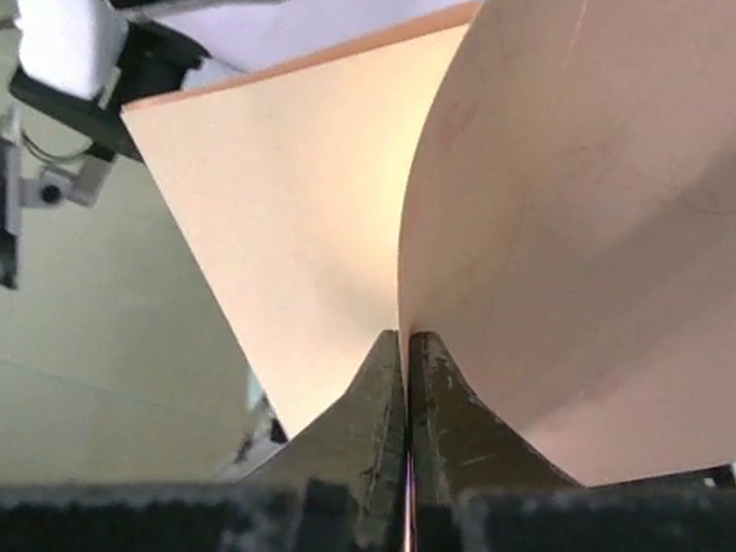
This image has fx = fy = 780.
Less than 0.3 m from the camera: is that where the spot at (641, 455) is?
yes
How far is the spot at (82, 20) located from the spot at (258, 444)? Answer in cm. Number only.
58.2
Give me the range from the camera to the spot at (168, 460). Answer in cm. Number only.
203.7
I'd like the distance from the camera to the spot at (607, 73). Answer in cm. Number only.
11.9
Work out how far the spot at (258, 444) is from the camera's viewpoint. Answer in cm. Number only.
92.8
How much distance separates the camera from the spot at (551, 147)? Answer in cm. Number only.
12.7
